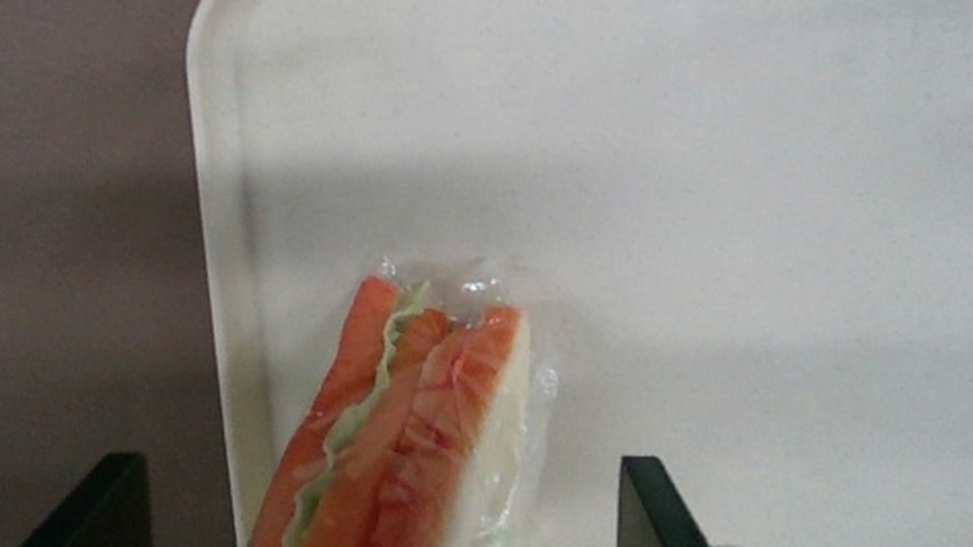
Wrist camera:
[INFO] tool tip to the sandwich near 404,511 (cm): 1
